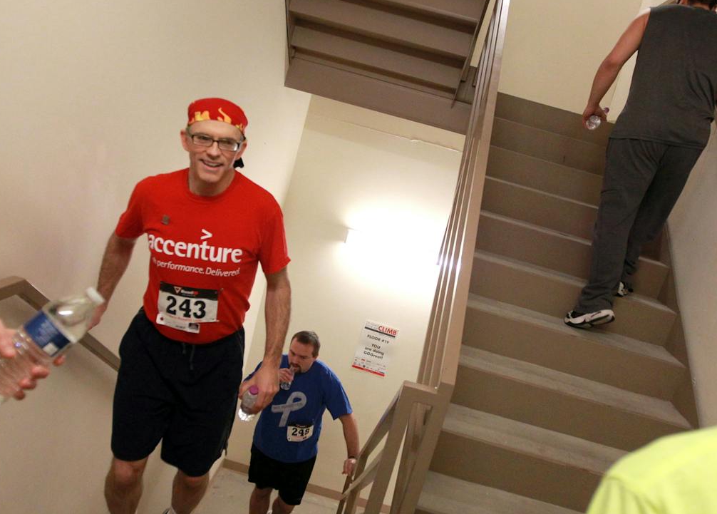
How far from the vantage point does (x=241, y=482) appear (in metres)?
6.14

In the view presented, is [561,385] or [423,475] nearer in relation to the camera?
[423,475]

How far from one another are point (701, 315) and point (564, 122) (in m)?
1.77

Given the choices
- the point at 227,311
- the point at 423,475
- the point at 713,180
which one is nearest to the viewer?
the point at 423,475

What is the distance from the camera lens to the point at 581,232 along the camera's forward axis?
3.75m

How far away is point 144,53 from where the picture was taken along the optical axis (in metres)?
2.67

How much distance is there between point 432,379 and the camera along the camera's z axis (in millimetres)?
2285

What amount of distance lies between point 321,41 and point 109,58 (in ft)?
7.97

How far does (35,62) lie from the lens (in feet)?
6.49

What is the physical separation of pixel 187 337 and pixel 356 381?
397 cm

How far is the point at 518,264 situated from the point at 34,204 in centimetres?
228

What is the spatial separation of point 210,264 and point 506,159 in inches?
88.6

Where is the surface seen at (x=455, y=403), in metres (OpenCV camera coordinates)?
(0.42, 0.64, 2.93)

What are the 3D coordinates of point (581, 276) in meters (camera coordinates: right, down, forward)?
(1.14, 0.10, 3.51)

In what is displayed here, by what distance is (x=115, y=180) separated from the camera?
8.93 ft

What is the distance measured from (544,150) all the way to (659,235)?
2.79 feet

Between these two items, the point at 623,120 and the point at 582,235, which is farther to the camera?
the point at 582,235

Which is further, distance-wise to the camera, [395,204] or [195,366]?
[395,204]

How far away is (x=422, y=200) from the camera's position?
20.3ft

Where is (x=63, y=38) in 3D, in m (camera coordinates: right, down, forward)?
(-0.90, -0.67, 2.10)

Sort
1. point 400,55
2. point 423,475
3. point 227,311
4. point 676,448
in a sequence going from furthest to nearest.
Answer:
point 400,55 → point 227,311 → point 423,475 → point 676,448

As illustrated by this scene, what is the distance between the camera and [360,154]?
20.5ft

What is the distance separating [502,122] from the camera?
4.21 meters
